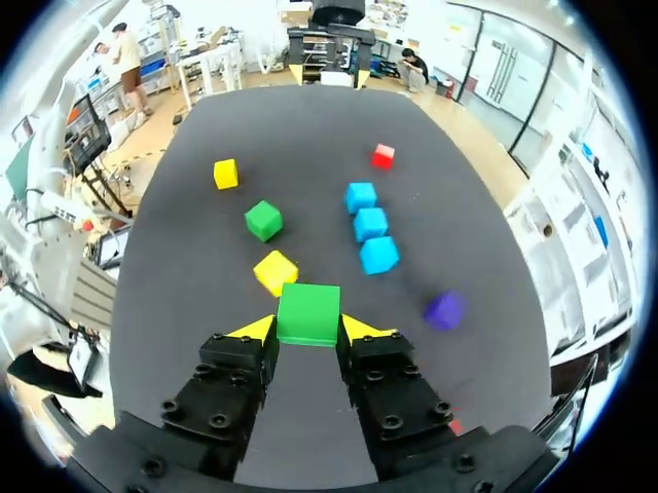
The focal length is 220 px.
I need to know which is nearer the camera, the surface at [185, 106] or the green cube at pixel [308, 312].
the green cube at pixel [308, 312]
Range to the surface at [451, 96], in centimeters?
301.1 cm
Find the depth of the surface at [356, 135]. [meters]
0.392 m
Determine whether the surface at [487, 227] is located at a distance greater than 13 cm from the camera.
yes
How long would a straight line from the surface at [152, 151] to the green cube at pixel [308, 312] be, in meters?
2.318 m
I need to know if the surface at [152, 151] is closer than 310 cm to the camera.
yes
